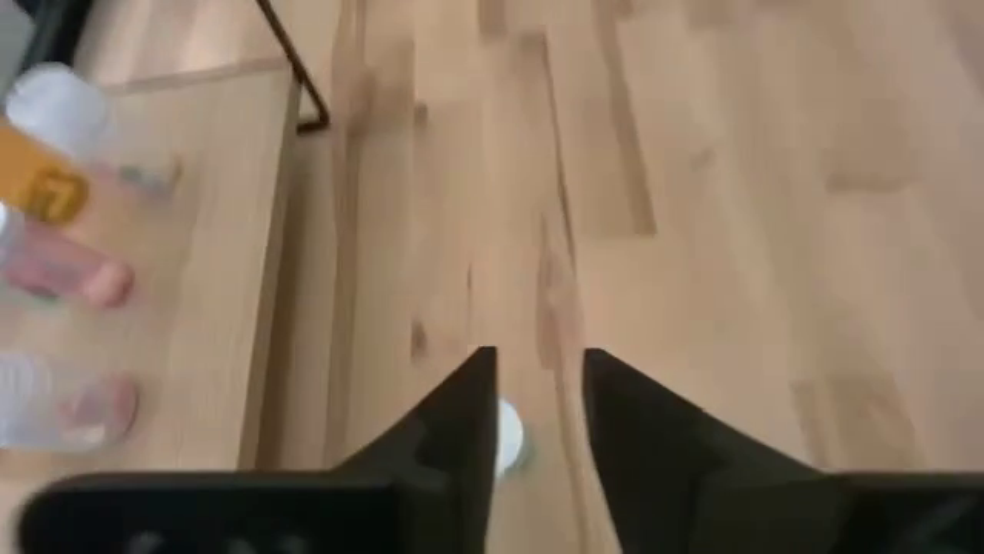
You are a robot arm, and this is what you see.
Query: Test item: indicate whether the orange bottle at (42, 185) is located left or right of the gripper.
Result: Left, judging by the image.
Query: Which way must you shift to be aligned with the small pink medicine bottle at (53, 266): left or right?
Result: I'd say left.
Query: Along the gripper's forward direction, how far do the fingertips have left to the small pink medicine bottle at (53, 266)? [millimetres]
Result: Approx. 97 millimetres.
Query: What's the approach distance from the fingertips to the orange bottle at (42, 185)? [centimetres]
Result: 15.3 centimetres ahead.
